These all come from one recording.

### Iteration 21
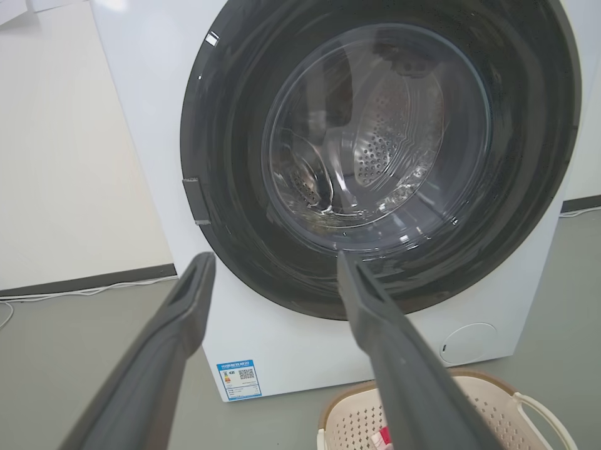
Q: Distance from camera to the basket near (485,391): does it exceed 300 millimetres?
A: Yes
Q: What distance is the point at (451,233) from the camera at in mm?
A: Around 455 millimetres.
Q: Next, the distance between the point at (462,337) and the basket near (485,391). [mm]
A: My estimate is 124 millimetres.
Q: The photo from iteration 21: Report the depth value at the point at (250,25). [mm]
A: I'd say 303 millimetres.
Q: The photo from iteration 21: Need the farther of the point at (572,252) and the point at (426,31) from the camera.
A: The farther one is the point at (572,252).

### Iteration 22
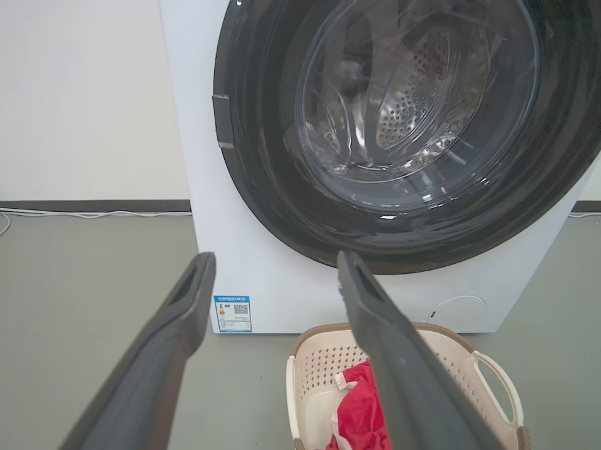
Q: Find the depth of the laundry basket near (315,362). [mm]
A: The camera is 523 millimetres from the laundry basket near (315,362).
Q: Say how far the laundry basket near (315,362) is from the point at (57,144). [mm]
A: Around 1033 millimetres, point to point.
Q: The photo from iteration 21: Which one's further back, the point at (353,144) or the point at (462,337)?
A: I think the point at (462,337).
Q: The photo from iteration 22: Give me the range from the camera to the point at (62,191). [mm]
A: Roughly 1022 millimetres.
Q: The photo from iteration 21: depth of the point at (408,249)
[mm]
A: 469 millimetres, roughly.
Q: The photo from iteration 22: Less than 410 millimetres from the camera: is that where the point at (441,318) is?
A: No
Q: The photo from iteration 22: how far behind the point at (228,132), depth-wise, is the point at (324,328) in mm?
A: The gap is 132 millimetres.
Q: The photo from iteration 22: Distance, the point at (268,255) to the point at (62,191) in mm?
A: Estimated: 961 millimetres.
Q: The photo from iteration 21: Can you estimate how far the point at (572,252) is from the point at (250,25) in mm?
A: Estimated: 1069 millimetres.
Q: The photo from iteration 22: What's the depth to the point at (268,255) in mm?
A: 512 millimetres.
